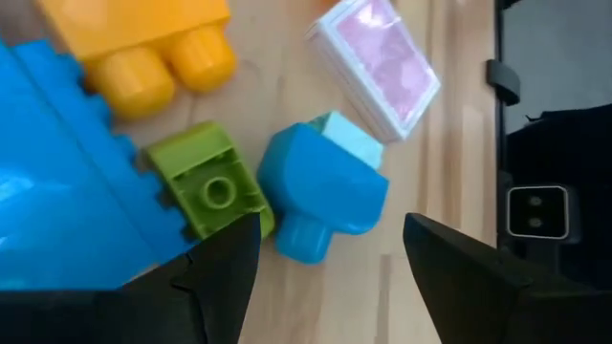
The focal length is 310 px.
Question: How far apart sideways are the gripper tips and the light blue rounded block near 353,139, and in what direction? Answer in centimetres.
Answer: About 1.3 centimetres to the right.

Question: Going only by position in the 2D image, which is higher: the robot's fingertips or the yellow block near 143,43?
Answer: The yellow block near 143,43 is higher in the 2D image.

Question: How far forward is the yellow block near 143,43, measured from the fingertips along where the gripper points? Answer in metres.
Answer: Estimated 0.029 metres.

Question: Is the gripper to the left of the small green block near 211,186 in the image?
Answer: no

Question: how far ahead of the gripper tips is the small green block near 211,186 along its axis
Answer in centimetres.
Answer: 2.7 centimetres ahead.

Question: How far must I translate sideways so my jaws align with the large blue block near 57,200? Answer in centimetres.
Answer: Approximately 8.8 centimetres to the left.

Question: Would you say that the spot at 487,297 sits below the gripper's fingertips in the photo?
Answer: Yes.

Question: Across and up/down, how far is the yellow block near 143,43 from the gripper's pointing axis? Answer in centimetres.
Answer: It's 7.2 centimetres to the left and 6.2 centimetres up.

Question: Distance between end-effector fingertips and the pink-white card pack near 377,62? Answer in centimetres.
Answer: Looks like 13.0 centimetres.

